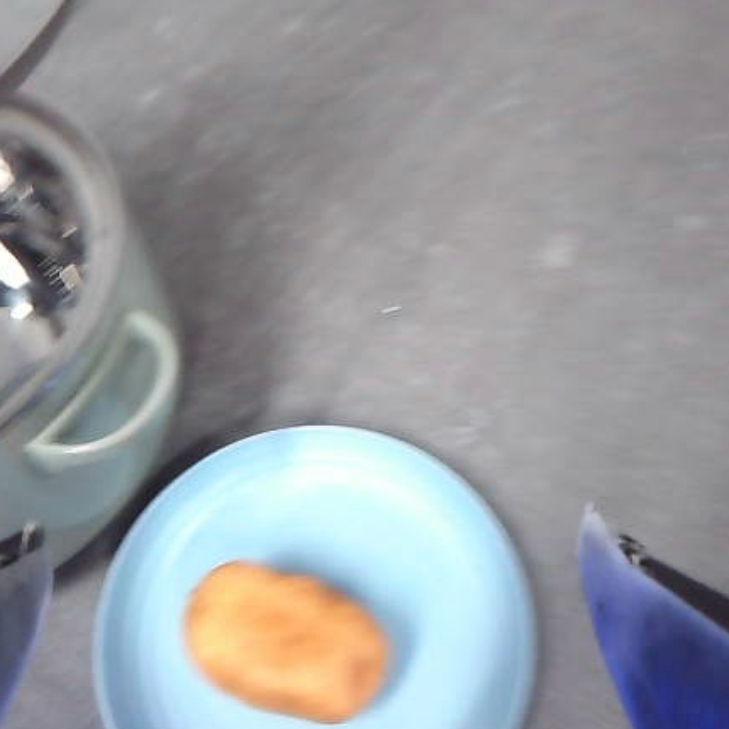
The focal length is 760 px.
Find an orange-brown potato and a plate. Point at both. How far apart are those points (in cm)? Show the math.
Orange-brown potato: pixel (278, 639), depth ≈ 31.7 cm
Plate: pixel (343, 504), depth ≈ 39.9 cm
Difference in the image plane ≈ 5.4 cm
Depth difference = 39.9 - 31.7 = 8.2 cm
Distance = √(difference in the image plane² + depth difference²) = √(5.4² + 8.2²) = 9.8 cm
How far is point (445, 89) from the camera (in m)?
0.552
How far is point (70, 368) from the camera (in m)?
0.302
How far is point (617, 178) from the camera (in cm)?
50.3
